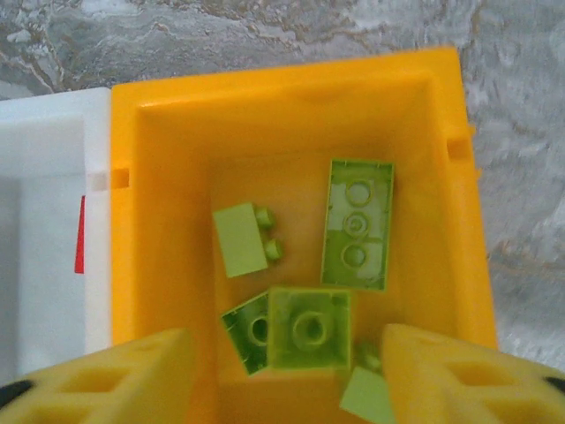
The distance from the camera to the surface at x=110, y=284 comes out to 116 millimetres.
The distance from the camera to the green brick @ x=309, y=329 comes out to 150 millimetres.
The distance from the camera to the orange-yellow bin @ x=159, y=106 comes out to 120 millimetres.
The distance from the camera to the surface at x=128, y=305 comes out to 113 millimetres.
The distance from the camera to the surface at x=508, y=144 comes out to 179 millimetres.
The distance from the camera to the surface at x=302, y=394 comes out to 176 millimetres.
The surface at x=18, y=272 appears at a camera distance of 203 millimetres.
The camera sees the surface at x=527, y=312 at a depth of 171 millimetres.
